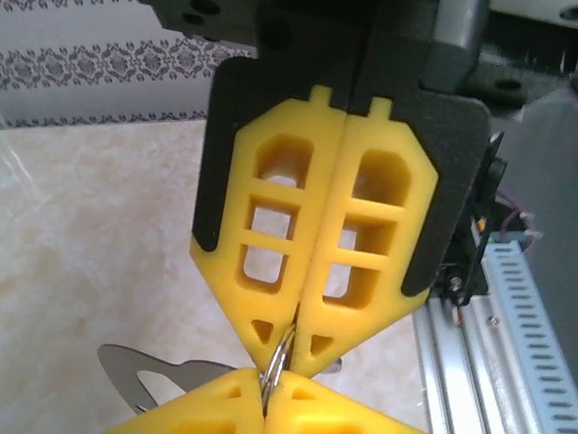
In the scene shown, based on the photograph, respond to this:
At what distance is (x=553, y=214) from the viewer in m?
0.540

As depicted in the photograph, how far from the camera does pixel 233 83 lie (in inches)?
3.31

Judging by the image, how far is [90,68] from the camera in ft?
2.470

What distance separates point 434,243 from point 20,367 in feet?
1.607

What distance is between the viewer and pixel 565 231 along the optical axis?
52.1 cm

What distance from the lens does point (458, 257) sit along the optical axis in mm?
485

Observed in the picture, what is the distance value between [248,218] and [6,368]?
0.477m

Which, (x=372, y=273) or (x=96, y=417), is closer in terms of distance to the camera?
(x=372, y=273)

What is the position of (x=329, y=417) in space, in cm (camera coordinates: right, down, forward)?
(0.7, 3.3, 7.2)

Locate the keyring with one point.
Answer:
(273, 371)

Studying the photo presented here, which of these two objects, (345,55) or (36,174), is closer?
(345,55)

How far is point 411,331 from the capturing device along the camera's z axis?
0.446m

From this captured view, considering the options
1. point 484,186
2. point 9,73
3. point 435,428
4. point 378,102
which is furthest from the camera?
point 9,73

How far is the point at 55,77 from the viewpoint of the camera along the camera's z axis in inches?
30.24

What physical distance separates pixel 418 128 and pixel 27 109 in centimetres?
92.2

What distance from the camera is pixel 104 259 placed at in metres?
0.535

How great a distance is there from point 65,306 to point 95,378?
0.107m

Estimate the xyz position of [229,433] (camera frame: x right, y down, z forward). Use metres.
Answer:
(-0.010, 0.036, 0.071)
